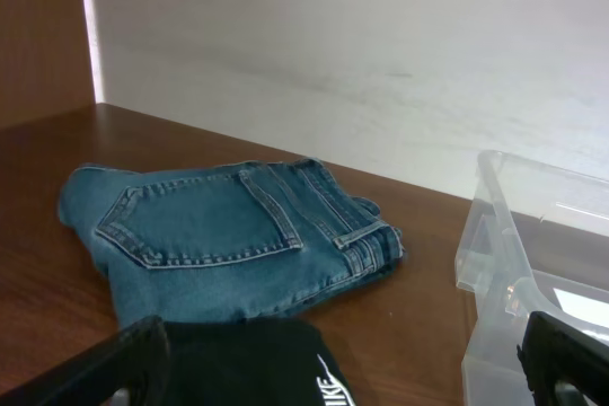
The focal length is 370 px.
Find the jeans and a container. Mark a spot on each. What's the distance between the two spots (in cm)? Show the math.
Jeans: pixel (231, 243), depth ≈ 31.2 cm
Container: pixel (585, 249), depth ≈ 44.7 cm
Offset across the image ≈ 39.1 cm
Depth offset = 44.7 - 31.2 = 13.5 cm
Distance = √(offset across the image² + depth offset²) = √(39.1² + 13.5²) = 41.4 cm
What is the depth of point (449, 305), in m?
0.381
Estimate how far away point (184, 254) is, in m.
0.285
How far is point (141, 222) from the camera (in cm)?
30.0
